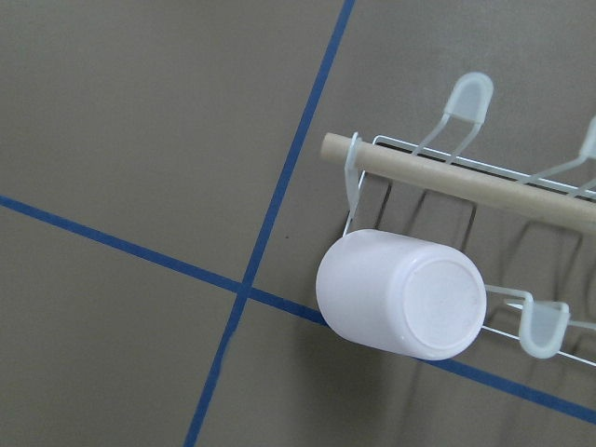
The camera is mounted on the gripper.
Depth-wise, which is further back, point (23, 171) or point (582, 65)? point (23, 171)
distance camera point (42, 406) 395 millimetres
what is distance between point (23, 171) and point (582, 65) 531 millimetres
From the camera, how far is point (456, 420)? 343 millimetres
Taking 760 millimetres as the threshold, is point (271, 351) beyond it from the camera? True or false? false
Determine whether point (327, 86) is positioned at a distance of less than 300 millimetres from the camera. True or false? false
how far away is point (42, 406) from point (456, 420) 366 millimetres
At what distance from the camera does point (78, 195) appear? 420 millimetres
